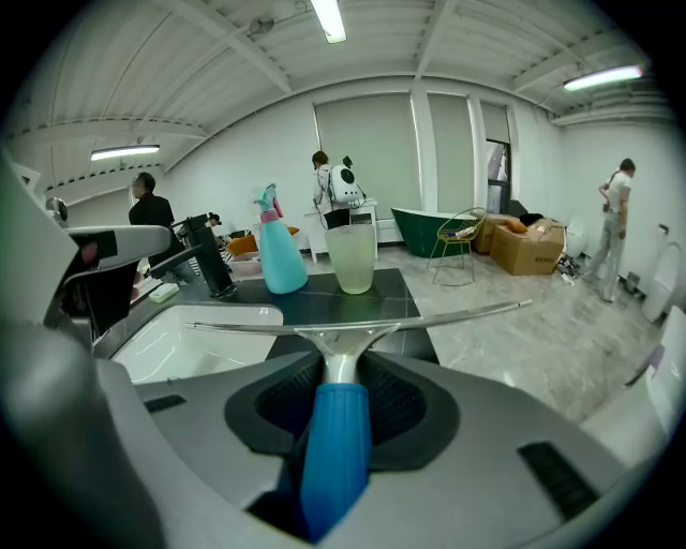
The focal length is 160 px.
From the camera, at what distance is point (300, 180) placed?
95.11 inches

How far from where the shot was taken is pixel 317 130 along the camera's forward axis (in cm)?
205.1

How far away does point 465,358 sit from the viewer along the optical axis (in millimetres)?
707

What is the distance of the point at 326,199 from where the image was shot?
1.69 metres

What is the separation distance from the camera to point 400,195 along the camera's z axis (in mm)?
2396

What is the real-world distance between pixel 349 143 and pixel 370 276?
276.4cm

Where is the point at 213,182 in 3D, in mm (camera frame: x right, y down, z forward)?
(-2605, -1836, 2549)

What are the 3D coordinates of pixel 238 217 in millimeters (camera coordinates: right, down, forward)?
(-2047, -1105, 2819)

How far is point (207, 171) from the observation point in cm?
244.3

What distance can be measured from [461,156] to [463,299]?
7.666ft

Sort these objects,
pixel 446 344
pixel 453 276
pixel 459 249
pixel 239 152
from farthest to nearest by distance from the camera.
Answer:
pixel 239 152
pixel 459 249
pixel 453 276
pixel 446 344

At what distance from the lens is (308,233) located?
2.26 metres

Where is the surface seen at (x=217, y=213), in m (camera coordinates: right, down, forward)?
(-2.642, -1.248, 2.838)

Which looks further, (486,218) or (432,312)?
(486,218)

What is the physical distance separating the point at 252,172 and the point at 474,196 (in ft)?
12.67

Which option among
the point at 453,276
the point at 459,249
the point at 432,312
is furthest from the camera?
the point at 459,249

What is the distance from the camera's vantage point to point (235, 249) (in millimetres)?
2543

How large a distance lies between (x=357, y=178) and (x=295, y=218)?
1.24m

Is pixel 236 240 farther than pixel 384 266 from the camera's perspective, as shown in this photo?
Yes

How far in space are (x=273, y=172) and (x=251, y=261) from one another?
1.56 meters

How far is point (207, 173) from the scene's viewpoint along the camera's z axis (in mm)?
2465

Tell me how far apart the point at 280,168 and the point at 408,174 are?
210.5cm

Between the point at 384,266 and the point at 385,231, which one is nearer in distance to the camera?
the point at 384,266
